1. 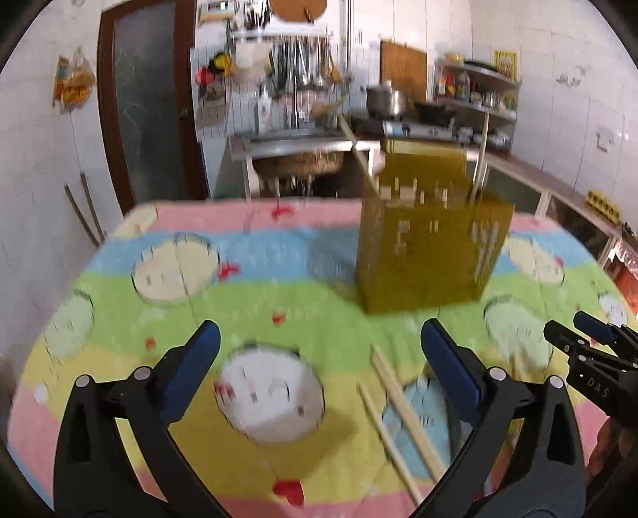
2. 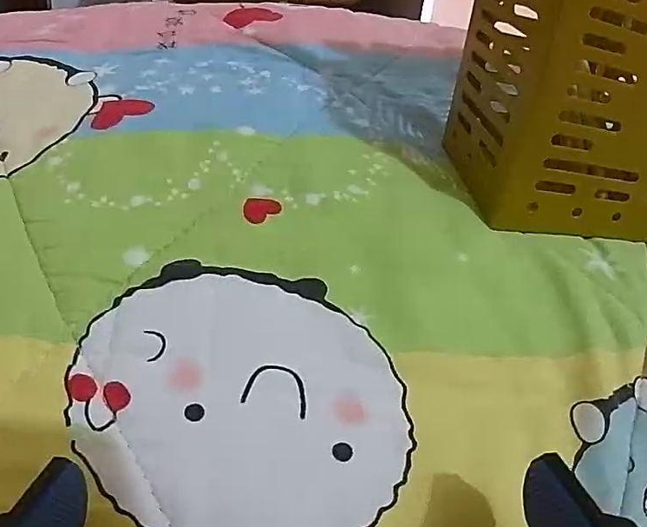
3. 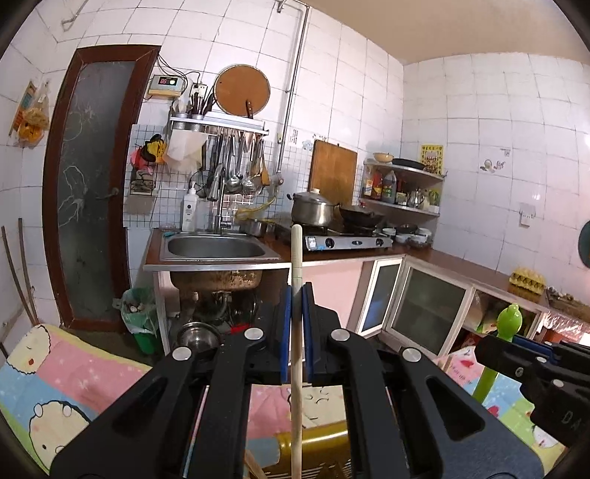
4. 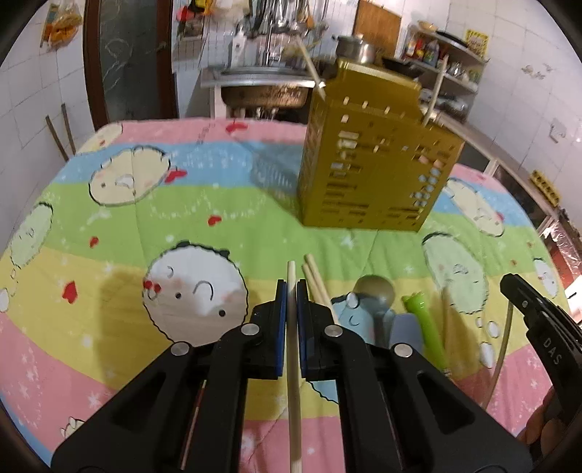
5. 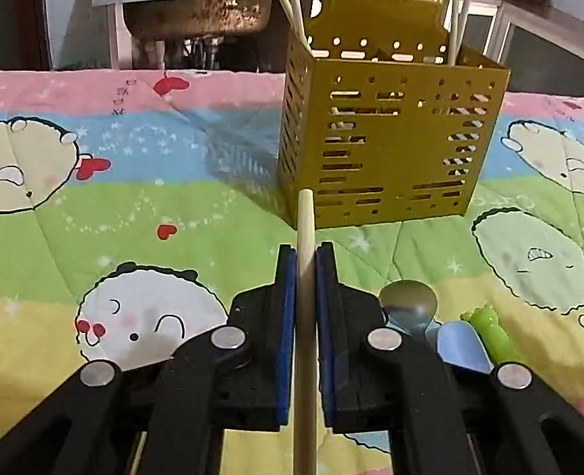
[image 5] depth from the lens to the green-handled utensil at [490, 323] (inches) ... 10
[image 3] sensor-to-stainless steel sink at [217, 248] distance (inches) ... 41
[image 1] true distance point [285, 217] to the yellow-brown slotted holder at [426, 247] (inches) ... 10
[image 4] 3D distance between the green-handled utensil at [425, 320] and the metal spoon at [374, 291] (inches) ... 2
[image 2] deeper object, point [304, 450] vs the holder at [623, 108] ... holder at [623, 108]
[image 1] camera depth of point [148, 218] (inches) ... 16
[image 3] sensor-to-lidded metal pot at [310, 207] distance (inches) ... 48
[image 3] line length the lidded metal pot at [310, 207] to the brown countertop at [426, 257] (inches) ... 36
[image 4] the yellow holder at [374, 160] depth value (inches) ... 7
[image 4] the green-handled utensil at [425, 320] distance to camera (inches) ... 6
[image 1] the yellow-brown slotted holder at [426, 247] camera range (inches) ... 8
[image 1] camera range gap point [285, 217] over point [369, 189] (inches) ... 7
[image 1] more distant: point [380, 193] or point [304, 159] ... point [304, 159]
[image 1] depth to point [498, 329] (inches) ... 9
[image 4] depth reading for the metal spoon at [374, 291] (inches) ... 7
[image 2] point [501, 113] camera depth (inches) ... 8
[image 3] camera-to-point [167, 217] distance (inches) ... 47
